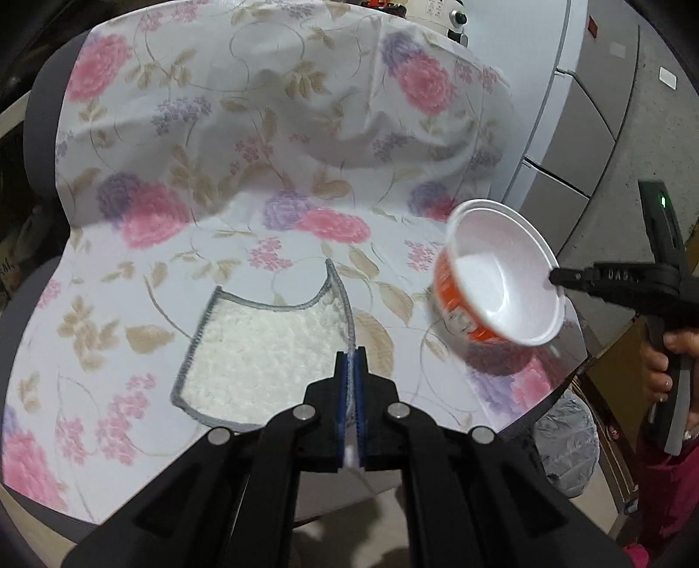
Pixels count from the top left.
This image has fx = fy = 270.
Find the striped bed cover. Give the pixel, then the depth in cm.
There isn't a striped bed cover in this view.
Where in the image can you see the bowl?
503,275
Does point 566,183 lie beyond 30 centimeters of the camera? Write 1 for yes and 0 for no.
1
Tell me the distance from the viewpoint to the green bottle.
I'd need a view that shows the green bottle, and this one doesn't.
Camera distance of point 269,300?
22.3 centimeters
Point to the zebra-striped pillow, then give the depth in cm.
No zebra-striped pillow in view, so I can't say.
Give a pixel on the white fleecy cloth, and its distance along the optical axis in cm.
261,350, 18.5 centimeters
